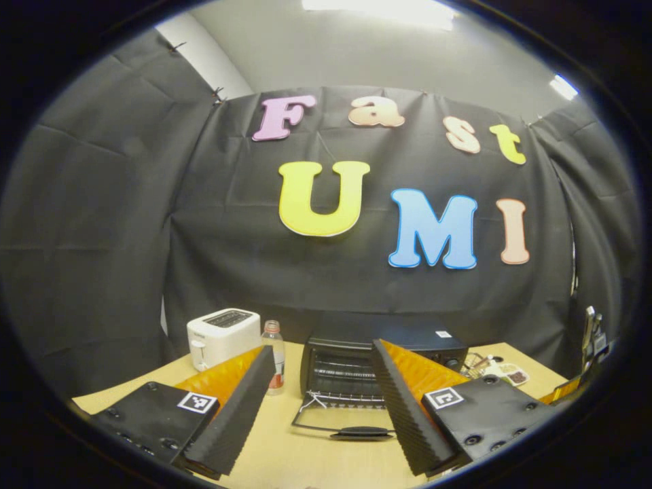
Between the point at 293,395 and the point at 443,168, the one that comes first in depth is the point at 293,395.
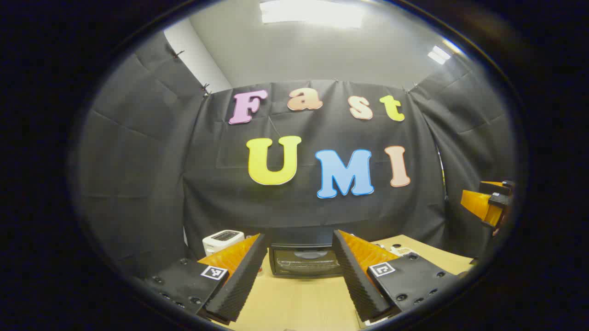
Between the point at 192,214 and the point at 242,272, the one that comes first in depth is the point at 242,272.
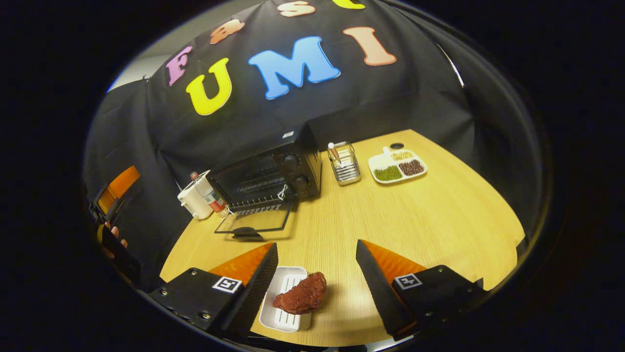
Between the point at 288,125 and the point at 364,210, the one that comes first in depth is the point at 364,210.
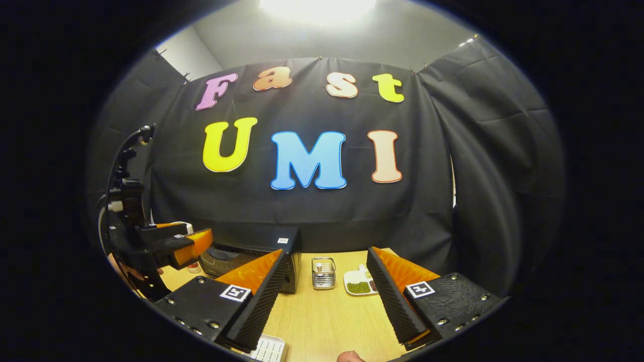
Between the point at 386,283 and the point at 357,216, the one that comes first in depth is the point at 386,283.
